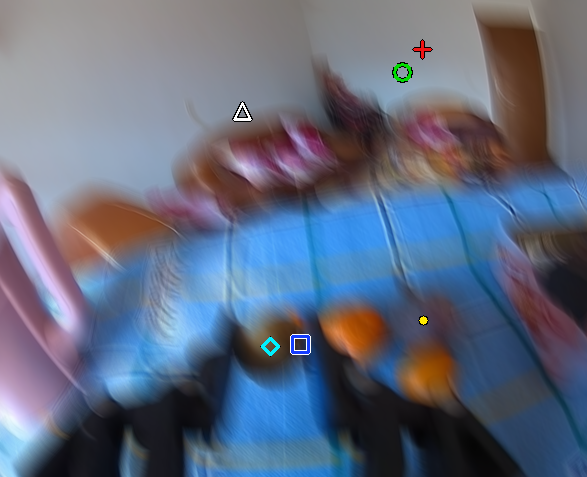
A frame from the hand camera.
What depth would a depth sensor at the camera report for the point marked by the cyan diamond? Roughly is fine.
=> 0.1 m, roughly.
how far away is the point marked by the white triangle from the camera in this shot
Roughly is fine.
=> Approximately 2.8 m.
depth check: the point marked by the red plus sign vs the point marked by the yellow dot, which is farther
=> That's the point marked by the red plus sign.
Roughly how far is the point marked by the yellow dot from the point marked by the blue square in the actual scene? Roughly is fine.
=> Just about 0.1 m.
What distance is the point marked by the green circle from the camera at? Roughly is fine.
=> It's about 3.3 m away.
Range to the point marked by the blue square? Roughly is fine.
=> The camera is 0.1 m from the point marked by the blue square.
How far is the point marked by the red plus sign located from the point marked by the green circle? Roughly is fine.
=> That's roughly 0.5 m.
